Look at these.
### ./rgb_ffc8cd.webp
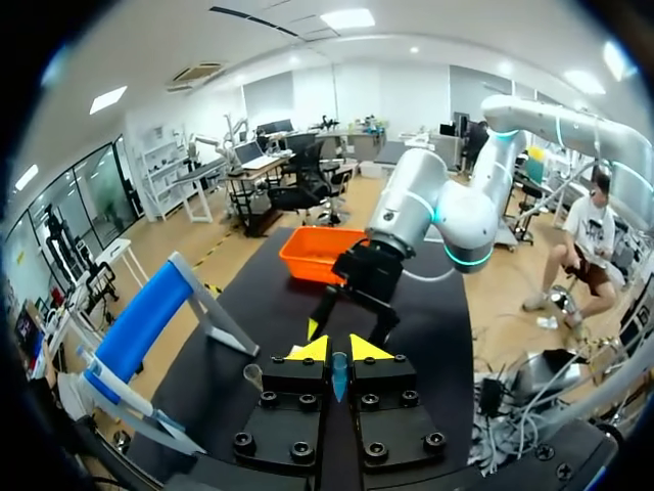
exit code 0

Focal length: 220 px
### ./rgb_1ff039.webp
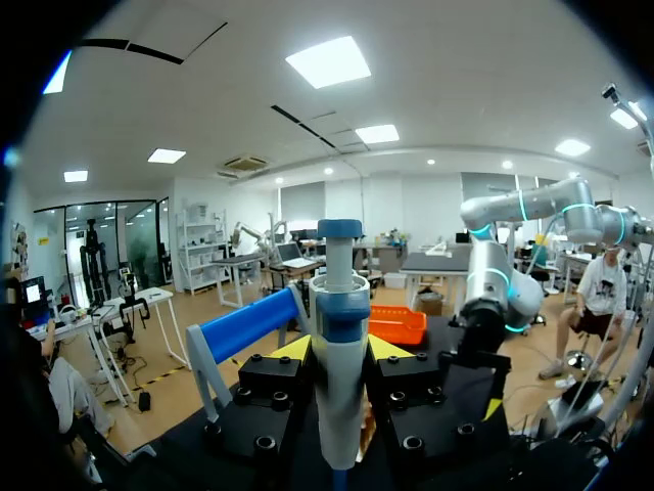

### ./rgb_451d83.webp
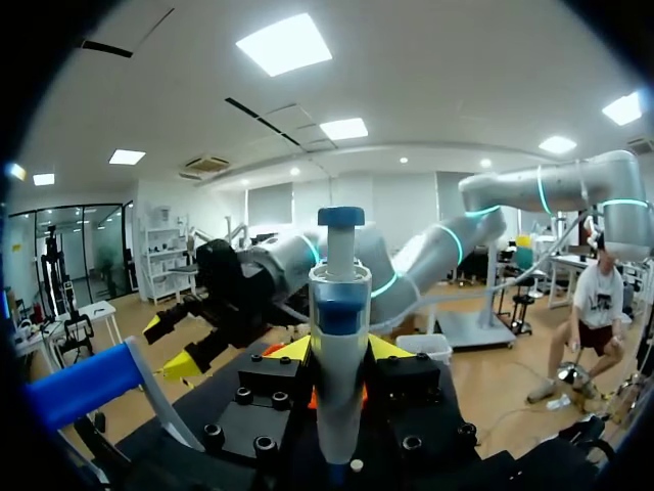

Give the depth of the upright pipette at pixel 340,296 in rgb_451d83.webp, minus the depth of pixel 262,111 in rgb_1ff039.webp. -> -197.4 centimeters
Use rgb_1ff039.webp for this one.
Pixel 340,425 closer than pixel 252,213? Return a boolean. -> True
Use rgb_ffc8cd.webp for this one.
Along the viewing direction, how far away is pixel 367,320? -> 49.5 centimeters
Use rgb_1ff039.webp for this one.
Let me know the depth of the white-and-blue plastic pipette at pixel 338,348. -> 7.7 centimeters
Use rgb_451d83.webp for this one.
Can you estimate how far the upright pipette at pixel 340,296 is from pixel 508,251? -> 403.8 centimeters
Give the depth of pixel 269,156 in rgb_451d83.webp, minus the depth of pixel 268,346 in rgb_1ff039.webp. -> 162.7 centimeters
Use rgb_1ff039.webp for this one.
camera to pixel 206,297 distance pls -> 358.4 centimeters
